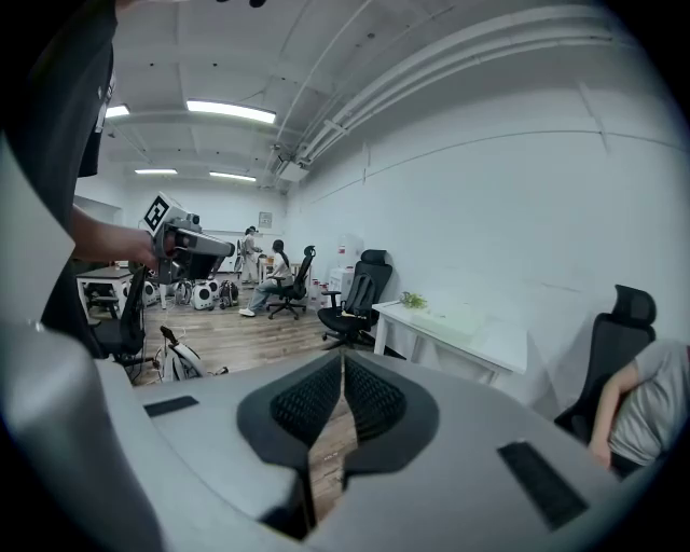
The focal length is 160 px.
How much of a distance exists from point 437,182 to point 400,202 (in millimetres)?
436

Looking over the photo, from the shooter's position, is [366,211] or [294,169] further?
[294,169]

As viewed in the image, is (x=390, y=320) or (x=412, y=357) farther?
(x=412, y=357)

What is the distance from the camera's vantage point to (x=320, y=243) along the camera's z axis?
10.260ft

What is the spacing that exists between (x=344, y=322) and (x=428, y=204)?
52.80 inches

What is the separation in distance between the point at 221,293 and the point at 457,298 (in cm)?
319.8

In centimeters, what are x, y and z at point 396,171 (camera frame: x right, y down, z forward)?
(56.2, -113.8, 163.2)

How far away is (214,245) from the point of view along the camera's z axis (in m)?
0.223

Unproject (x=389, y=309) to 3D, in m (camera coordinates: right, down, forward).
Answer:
(0.278, 0.243, 1.014)

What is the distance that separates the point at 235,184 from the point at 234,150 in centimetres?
155.3

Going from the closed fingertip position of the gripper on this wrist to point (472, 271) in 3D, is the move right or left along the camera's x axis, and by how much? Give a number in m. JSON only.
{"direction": "right", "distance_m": 0.961}

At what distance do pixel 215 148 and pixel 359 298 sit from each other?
481.8cm

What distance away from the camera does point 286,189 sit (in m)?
5.248

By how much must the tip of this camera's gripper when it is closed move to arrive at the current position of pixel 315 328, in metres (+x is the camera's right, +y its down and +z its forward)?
(-0.422, 0.719, 2.045)

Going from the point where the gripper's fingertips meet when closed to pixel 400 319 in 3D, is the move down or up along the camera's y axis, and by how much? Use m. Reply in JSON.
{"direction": "down", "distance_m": 0.222}

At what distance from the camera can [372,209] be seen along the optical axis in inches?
77.07

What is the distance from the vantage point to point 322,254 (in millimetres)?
3054

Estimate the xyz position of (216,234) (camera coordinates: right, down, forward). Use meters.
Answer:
(-4.086, -1.186, 4.238)

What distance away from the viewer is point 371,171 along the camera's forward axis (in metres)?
1.961

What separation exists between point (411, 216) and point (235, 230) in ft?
17.462

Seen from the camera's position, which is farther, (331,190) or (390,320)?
(331,190)

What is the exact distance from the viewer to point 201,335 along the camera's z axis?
4.874 feet

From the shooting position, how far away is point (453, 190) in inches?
44.89

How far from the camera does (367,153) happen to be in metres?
2.008

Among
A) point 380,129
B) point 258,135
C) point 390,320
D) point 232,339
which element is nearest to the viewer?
point 390,320

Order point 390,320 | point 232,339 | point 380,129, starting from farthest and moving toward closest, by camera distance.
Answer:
point 380,129
point 232,339
point 390,320

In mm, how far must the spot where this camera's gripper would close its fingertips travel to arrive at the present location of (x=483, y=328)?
1054
